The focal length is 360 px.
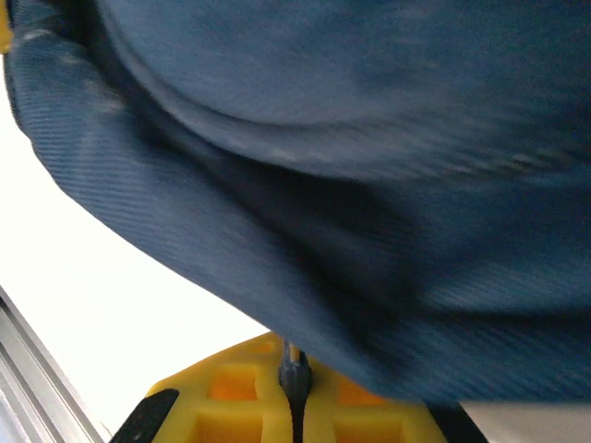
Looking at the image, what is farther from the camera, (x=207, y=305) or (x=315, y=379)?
(x=207, y=305)

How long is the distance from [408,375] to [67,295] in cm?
21.9

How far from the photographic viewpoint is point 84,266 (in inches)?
8.13

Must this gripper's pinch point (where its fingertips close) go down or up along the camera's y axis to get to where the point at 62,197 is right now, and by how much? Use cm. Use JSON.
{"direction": "up", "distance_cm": 4.8}

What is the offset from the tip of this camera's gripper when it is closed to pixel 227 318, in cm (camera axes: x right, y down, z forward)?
(-2.9, 0.7, 5.7)

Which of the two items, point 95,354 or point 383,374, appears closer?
point 383,374

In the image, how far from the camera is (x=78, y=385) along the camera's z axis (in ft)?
0.685

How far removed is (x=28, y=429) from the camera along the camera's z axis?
0.789ft

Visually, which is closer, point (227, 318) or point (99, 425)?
point (227, 318)

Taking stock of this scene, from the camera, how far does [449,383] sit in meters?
0.061

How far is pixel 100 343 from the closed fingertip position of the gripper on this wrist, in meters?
0.154

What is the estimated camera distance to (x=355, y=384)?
0.070 metres

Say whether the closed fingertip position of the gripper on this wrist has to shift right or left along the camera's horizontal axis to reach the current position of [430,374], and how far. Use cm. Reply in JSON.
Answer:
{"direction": "right", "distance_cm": 2.2}

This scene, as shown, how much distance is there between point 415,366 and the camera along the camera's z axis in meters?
0.063

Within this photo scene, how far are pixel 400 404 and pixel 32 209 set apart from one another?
265 mm

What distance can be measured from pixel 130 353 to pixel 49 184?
0.409 ft

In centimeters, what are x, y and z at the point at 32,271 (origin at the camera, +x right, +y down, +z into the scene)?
(-17.3, 3.4, 23.8)

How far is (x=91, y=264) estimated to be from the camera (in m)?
0.203

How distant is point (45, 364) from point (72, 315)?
0.048 meters

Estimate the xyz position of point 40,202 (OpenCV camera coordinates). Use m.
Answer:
(-0.165, -0.011, 0.234)

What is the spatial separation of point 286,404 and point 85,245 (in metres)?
0.189

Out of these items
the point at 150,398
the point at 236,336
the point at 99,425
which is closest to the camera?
the point at 150,398

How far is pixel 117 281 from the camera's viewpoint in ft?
0.624

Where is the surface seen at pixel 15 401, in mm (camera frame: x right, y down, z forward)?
(-193, 126, 250)

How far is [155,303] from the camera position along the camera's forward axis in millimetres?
174

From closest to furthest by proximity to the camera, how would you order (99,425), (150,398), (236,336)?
1. (150,398)
2. (236,336)
3. (99,425)

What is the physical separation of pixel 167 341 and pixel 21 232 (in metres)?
0.158
